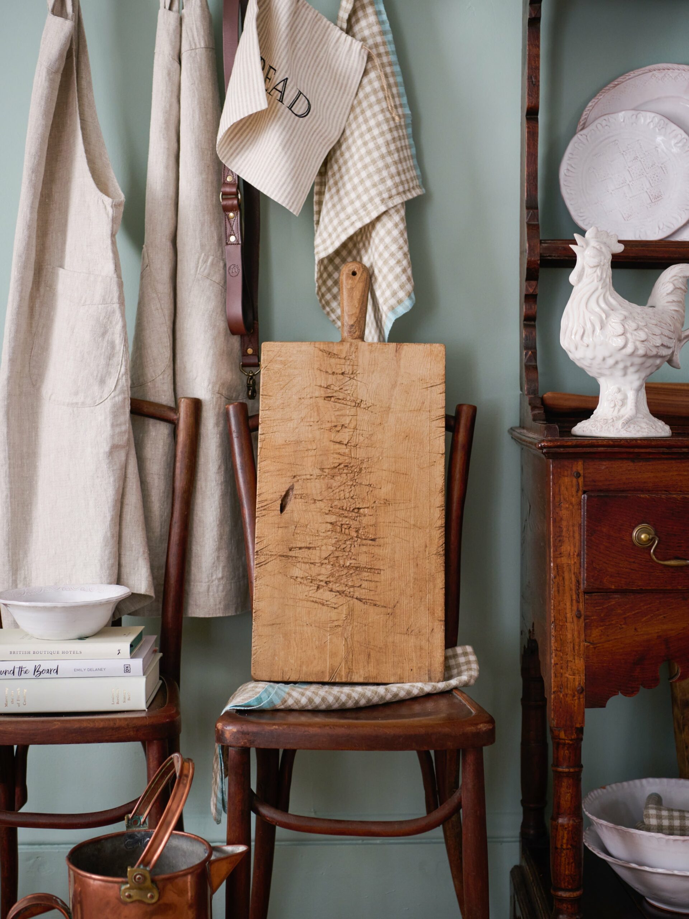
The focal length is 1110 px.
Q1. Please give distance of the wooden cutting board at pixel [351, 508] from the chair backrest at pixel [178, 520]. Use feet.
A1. About 1.0 feet.

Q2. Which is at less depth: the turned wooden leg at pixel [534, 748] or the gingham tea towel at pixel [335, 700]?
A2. The gingham tea towel.

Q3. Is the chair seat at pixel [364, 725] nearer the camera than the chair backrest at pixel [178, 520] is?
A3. Yes.

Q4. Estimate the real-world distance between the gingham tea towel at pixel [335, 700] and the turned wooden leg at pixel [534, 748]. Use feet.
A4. About 1.5 feet.

